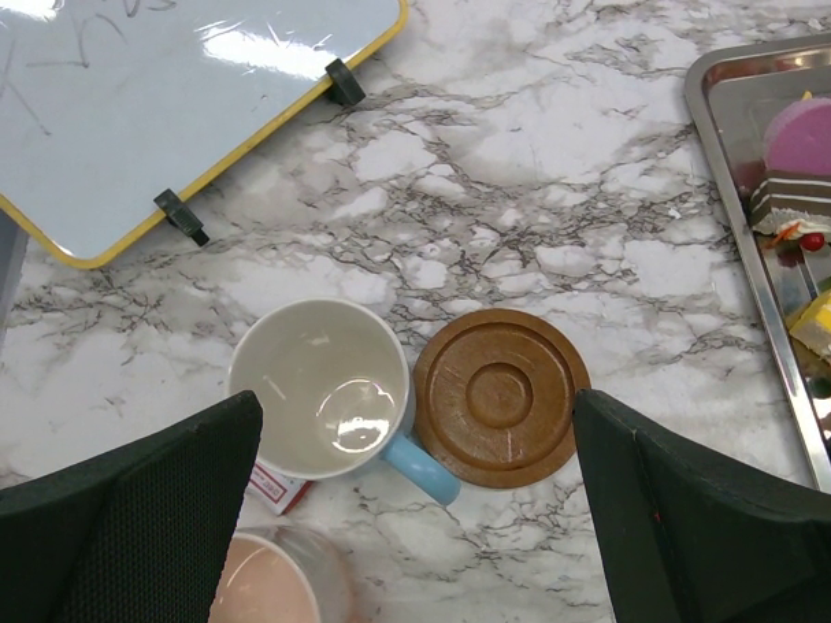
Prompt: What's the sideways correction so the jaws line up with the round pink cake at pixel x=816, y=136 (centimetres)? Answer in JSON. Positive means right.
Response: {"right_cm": 24.3}

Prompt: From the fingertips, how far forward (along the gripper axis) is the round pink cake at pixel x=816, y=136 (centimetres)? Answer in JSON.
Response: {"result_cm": 22.5}

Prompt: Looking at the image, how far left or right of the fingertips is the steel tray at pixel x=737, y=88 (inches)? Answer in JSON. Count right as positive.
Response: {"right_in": 8.9}

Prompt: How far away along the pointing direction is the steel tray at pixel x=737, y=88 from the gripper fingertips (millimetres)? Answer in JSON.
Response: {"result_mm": 307}

